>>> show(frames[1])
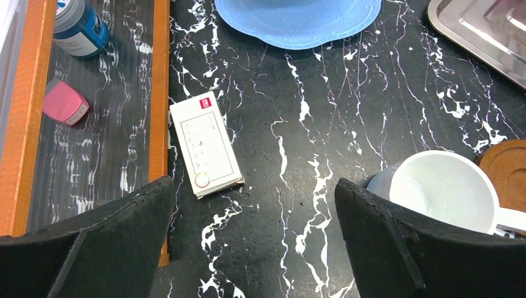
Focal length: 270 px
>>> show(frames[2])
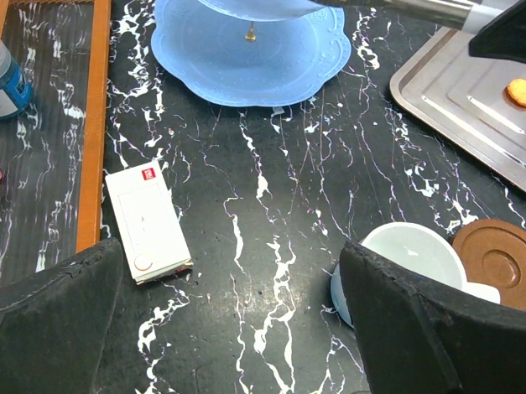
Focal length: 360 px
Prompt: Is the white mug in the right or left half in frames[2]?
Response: right

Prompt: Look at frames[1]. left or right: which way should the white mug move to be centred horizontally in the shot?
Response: left

